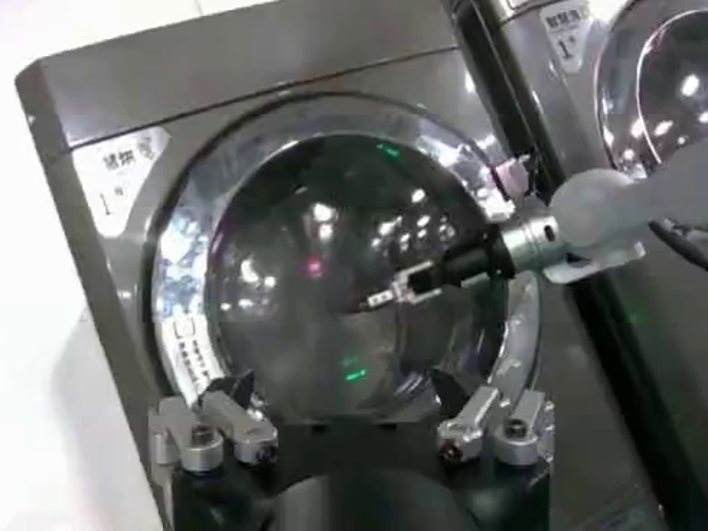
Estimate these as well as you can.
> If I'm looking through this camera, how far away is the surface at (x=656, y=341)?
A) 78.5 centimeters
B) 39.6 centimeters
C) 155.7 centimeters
A) 78.5 centimeters
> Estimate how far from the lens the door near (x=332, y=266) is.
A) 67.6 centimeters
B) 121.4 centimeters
A) 67.6 centimeters
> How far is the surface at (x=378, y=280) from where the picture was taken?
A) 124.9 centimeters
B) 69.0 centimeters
B) 69.0 centimeters
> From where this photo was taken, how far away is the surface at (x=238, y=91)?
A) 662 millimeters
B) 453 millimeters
A) 662 millimeters
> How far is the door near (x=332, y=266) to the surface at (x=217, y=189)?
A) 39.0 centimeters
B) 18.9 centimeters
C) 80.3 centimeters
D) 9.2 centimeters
B) 18.9 centimeters
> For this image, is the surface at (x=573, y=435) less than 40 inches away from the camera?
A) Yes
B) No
A) Yes
